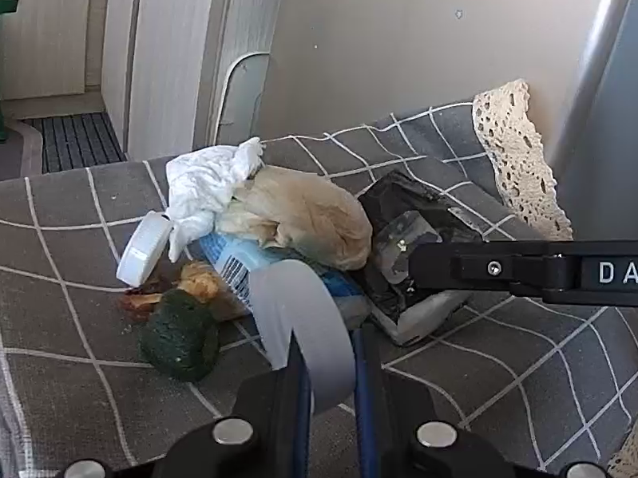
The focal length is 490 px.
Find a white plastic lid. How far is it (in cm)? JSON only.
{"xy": [301, 324], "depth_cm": 10.4}
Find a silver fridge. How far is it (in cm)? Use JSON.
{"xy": [497, 5], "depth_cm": 31.2}
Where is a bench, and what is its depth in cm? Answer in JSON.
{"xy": [57, 292], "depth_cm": 15.5}
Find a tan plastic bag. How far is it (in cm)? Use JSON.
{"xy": [309, 220], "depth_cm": 17.7}
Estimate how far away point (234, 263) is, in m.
0.172
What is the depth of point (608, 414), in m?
0.189
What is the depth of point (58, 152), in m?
1.125
